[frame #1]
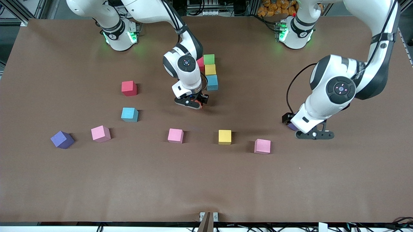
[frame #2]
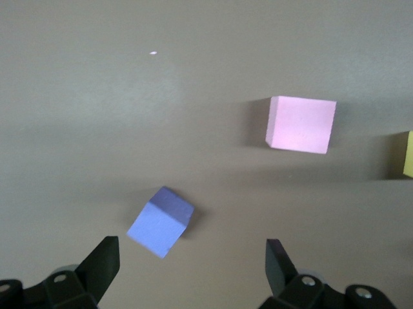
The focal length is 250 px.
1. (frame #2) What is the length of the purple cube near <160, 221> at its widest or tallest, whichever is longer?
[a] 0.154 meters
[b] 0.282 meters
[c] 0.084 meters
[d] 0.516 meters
[c]
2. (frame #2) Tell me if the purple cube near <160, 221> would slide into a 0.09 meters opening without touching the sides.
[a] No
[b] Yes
[b]
